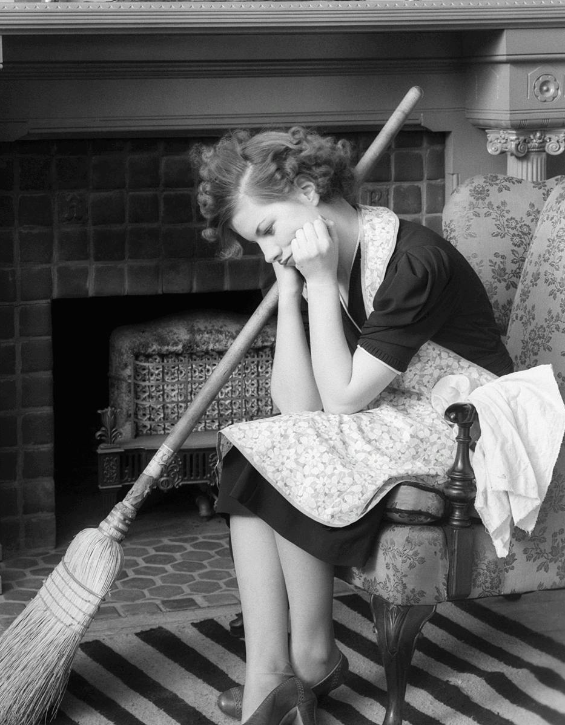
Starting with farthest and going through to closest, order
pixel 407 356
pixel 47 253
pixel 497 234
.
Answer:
1. pixel 47 253
2. pixel 497 234
3. pixel 407 356

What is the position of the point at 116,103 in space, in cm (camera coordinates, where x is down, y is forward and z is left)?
(-59, 274, 38)

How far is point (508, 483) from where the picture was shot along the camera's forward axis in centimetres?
187

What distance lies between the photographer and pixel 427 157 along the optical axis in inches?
120

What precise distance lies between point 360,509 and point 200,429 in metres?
1.29

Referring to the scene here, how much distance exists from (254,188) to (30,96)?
960 mm

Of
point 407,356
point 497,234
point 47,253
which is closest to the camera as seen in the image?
point 407,356

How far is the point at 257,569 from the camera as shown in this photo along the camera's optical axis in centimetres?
197

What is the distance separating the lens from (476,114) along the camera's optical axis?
292 centimetres

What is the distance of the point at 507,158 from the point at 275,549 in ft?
4.51

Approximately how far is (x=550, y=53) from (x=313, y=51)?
0.54 metres

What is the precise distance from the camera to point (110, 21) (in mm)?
2475

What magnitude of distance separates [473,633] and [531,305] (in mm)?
664

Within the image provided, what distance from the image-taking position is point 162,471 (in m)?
2.25

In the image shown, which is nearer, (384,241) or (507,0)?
(384,241)

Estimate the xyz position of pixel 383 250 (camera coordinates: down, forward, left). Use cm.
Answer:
(-18, 197, -16)

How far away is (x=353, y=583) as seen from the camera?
6.66ft

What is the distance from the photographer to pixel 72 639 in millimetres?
2104

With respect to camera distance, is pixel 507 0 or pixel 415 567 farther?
pixel 507 0

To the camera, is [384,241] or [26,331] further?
[26,331]

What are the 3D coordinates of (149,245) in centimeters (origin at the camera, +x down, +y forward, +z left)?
(-28, 291, 32)

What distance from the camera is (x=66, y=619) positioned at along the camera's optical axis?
2.12 metres

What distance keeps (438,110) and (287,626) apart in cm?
147
